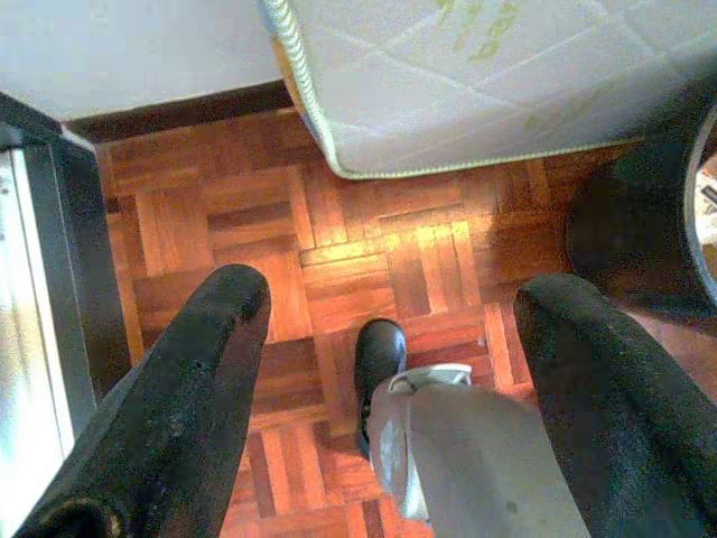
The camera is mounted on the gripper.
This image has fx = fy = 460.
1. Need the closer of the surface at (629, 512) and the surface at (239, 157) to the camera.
the surface at (629, 512)
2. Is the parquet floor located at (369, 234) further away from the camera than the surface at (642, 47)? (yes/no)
yes
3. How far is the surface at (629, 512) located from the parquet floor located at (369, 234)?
~60.3 centimetres
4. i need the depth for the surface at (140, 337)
~67.0 centimetres
